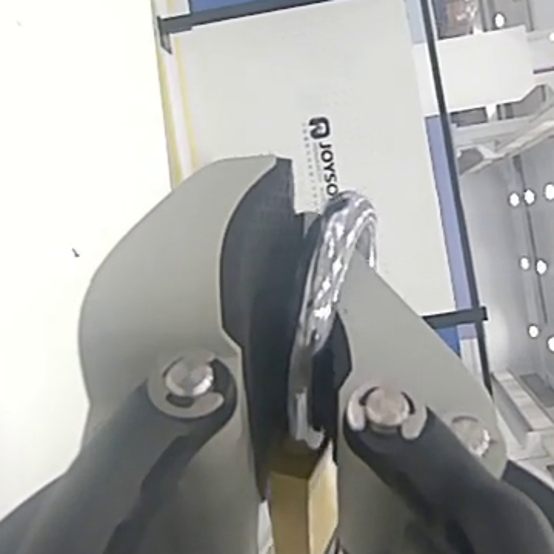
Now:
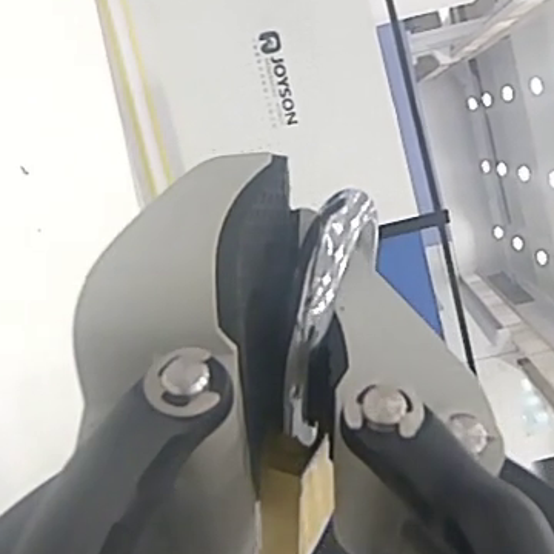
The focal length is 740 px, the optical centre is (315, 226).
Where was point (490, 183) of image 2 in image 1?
[528, 281]
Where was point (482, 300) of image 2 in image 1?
[513, 400]
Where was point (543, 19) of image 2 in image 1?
out of view
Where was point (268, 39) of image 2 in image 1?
[318, 124]
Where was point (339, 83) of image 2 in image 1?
[383, 172]
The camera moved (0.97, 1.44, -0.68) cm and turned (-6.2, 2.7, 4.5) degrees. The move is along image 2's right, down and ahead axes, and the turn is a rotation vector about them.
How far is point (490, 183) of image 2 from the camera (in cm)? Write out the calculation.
Match in image 1: (528, 281)
Lens distortion: small
Corrected for the turn = (528, 281) rotated by (6.2, -2.7, -4.5) degrees = (491, 185)
Parallax in y = 185 − 183 = 2 px, too small to triangulate
Estimated depth ≈ 687.4 cm
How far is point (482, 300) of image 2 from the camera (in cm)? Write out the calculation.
Match in image 1: (513, 400)
Lens distortion: small
Corrected for the turn = (513, 400) rotated by (6.2, -2.7, -4.5) degrees = (482, 302)
Parallax in y = 302 − 300 = 2 px, too small to triangulate
Estimated depth ≈ 682.1 cm
